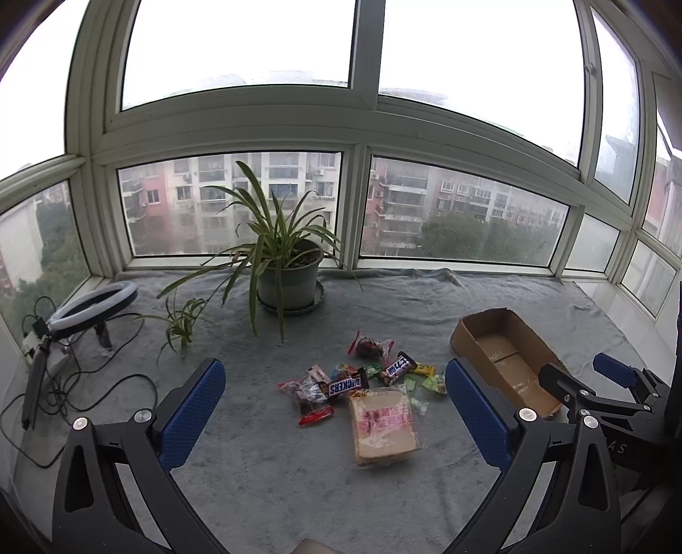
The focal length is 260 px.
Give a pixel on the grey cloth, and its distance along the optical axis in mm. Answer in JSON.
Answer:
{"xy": [256, 477], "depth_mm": 253}

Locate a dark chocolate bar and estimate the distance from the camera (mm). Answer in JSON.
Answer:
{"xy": [397, 367], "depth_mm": 411}

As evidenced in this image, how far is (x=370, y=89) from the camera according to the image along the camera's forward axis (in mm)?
446

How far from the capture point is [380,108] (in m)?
0.500

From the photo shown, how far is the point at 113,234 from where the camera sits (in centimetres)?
54.7

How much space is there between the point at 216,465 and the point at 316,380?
0.207m

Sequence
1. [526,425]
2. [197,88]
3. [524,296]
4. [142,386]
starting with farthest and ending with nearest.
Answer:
[524,296], [197,88], [142,386], [526,425]

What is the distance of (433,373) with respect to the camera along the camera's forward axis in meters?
0.424

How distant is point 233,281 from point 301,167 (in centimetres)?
33.1

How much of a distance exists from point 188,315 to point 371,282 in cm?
44.1

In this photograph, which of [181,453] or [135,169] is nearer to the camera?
[181,453]

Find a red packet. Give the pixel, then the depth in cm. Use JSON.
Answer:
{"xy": [370, 347], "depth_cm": 44.0}

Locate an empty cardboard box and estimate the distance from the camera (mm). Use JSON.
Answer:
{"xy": [507, 362], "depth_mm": 441}

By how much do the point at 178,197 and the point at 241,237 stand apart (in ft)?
0.704

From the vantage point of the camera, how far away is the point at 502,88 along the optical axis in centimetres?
47.8

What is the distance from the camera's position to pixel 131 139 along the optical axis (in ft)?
1.360

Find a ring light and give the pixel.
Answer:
(96, 305)

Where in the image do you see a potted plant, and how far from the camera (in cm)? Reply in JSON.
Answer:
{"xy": [290, 273], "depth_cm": 47.1}

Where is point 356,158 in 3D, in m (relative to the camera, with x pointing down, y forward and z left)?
(-0.279, 0.539, -0.046)

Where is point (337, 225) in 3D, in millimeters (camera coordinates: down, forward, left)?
(-148, 662, -4)

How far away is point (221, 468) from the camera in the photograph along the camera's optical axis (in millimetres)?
254

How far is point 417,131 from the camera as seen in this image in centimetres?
49.6

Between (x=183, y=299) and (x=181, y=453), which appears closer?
(x=181, y=453)
